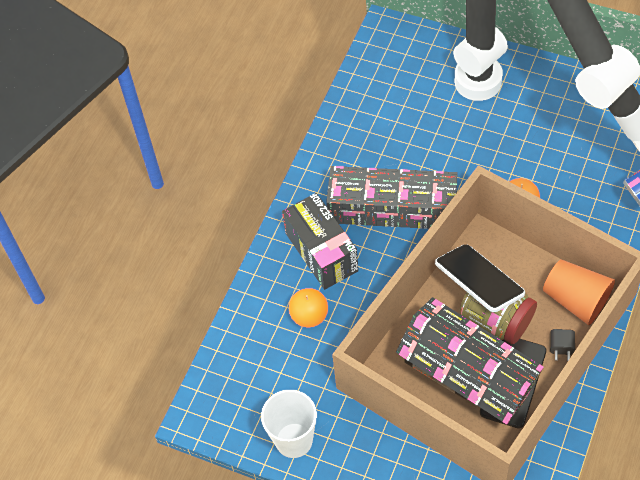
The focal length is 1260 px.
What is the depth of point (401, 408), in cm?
183.2
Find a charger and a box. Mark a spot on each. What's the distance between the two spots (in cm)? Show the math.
Charger: at (562, 342), depth ~ 192.7 cm
Box: at (389, 196), depth ~ 204.0 cm
Gap in the image plane ~ 34.4 cm
Depth gap = 204.0 - 192.7 = 11.3 cm
Straight-line distance = sqrt(gap in the image plane**2 + depth gap**2) = sqrt(34.4**2 + 11.3**2) = 36.2 cm
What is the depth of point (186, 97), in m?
3.020
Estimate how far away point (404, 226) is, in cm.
208.1
